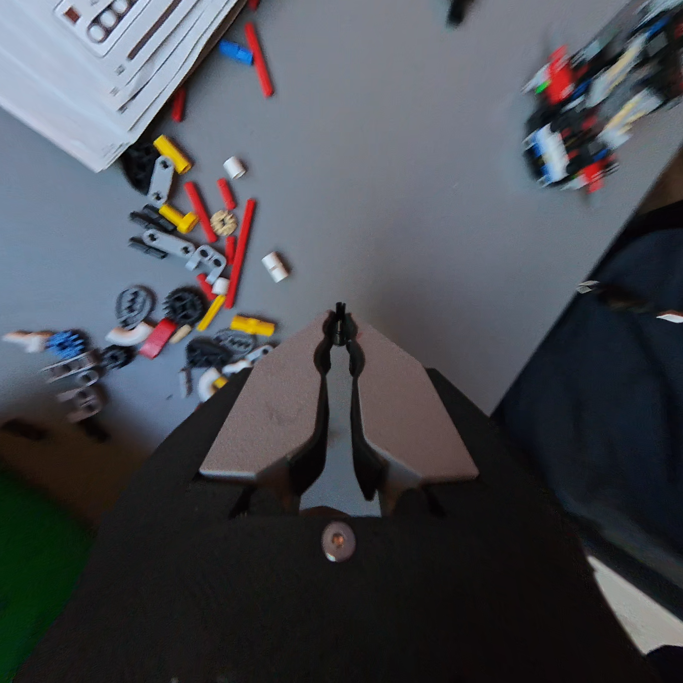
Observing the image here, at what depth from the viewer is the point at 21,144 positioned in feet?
0.428

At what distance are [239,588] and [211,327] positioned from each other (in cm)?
14.9

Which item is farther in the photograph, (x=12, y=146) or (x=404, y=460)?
(x=12, y=146)

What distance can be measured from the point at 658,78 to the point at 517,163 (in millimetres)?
92

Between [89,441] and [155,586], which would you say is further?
[89,441]

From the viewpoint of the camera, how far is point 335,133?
17.5cm

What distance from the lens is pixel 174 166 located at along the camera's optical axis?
0.148 metres

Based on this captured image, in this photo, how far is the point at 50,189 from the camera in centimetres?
13.7

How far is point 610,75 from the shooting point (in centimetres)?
19.2

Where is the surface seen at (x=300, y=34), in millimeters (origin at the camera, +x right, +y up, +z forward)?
(-23, 170, 159)

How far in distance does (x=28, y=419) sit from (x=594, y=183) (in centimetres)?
40.7

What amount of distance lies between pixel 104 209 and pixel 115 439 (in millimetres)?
125

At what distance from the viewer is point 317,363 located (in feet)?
0.324

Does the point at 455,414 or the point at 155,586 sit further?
the point at 455,414

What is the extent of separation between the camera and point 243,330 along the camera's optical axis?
0.172 metres

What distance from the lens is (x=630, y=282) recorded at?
0.272 metres

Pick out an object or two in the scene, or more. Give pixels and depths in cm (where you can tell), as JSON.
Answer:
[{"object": "instruction booklet", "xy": [92, 66], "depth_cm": 12.9}, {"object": "small black pin", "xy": [339, 314]}, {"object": "built model", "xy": [576, 122], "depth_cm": 19.4}]

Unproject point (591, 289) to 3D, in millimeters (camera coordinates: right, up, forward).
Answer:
(248, 52, 284)
